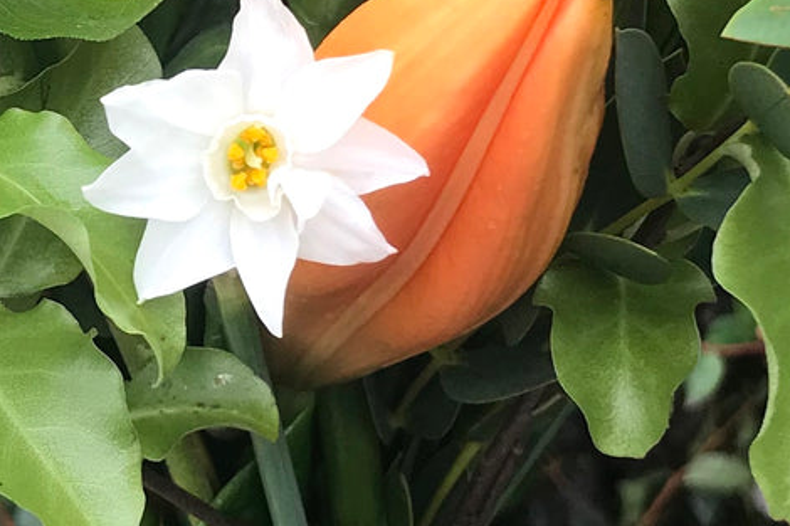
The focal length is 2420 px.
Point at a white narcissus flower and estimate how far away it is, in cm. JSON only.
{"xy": [254, 160], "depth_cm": 31.2}
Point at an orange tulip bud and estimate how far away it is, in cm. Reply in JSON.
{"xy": [476, 147], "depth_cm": 32.2}
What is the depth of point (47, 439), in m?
0.32
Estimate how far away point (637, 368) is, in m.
0.34
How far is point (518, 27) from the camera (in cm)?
31.1
